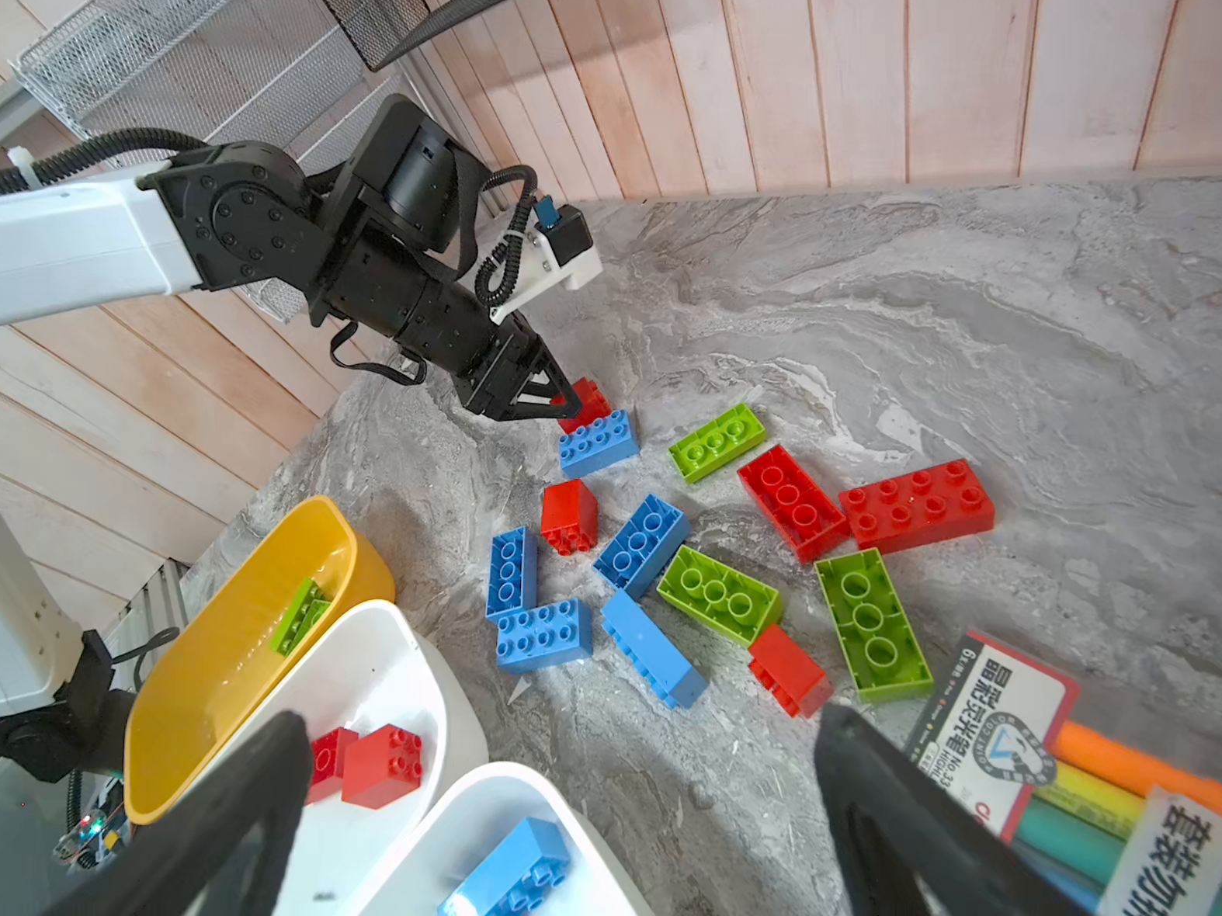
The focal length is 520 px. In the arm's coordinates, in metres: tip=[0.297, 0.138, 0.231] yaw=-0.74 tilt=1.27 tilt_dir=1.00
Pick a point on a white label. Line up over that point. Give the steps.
White label: at (994, 726)
Where the gripper would land: (787, 870)
Error right in the picture: about 0.099 m
Error up in the picture: about 0.037 m
Picture right, in the arm's axes = (cos(yaw), sin(yaw)) = (cos(-0.74), sin(-0.74)) = (0.738, -0.674)
Picture up, in the arm's axes = (-sin(yaw), cos(yaw)) = (0.674, 0.738)
Move = error right * picture right + error up * picture up = 0.099 * (0.738, -0.674) + 0.037 * (0.674, 0.738) = (0.098, -0.039) m
New position = tip + move = (0.297, 0.138) + (0.098, -0.039) = (0.395, 0.099) m
Length of the move = sqrt(0.098^2 + (-0.039)^2) = 0.105 m
Lined up before the move (within 0.02 m)? 0.105 >= 0.02, so no
